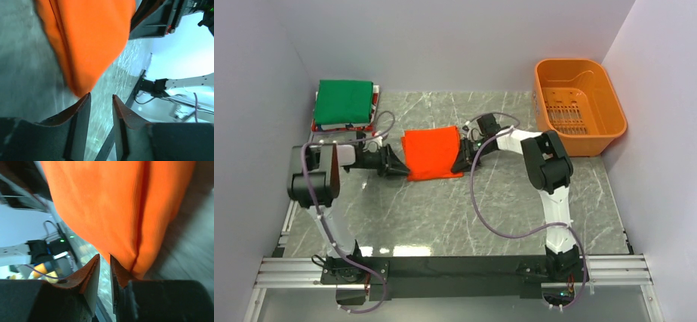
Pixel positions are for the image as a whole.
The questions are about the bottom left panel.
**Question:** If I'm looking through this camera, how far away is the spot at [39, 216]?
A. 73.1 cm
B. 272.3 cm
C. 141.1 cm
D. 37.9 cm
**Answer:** A

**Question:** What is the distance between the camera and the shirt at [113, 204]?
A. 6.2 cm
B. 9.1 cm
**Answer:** B

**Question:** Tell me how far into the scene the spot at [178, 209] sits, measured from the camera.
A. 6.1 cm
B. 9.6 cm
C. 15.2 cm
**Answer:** A

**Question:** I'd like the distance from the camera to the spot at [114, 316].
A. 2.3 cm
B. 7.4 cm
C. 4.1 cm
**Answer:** B

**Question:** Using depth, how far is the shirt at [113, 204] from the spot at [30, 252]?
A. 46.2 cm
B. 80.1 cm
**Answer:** A

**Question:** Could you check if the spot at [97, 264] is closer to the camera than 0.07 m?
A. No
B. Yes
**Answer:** A

